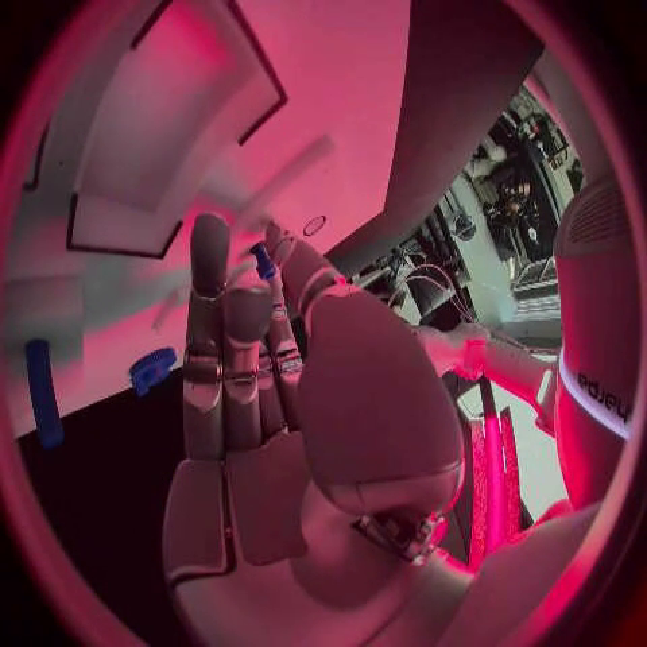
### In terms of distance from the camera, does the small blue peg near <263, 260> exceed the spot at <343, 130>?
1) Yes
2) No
1

